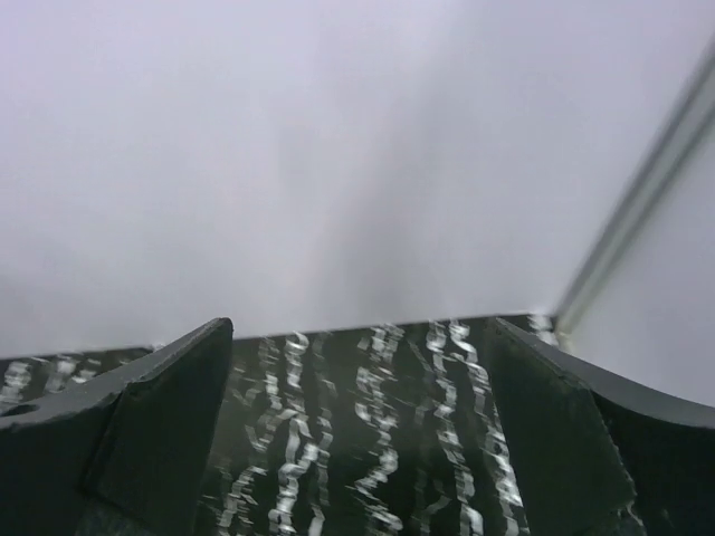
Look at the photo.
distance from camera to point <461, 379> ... 64.4 cm
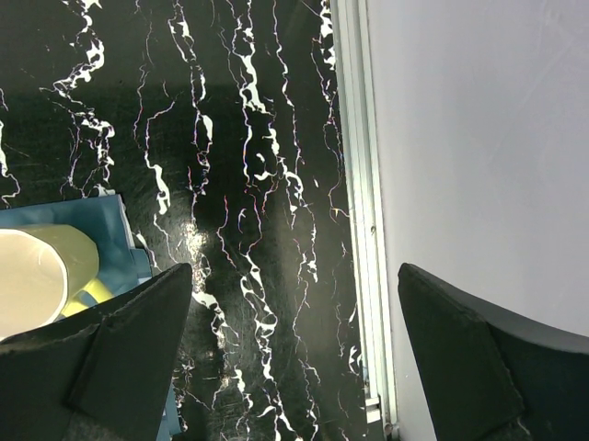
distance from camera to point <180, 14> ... 36.8 cm
